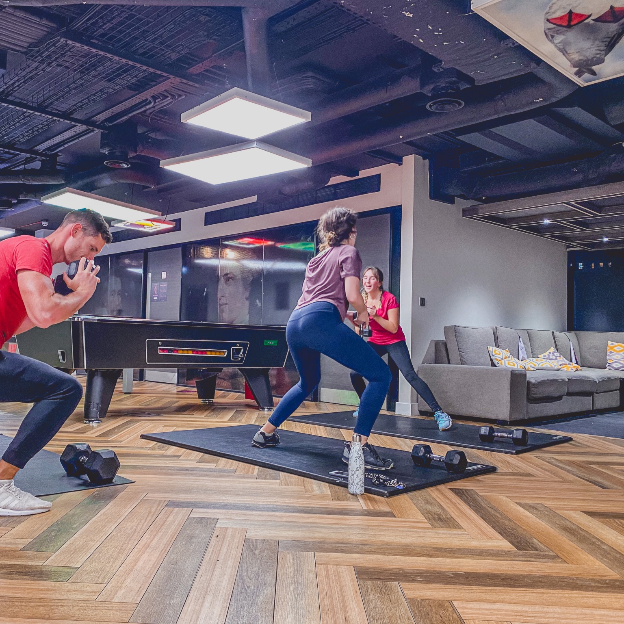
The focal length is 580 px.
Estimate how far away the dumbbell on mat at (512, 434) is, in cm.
405.1
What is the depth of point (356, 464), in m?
2.648
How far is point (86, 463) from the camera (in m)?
2.723
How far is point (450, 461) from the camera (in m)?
3.189
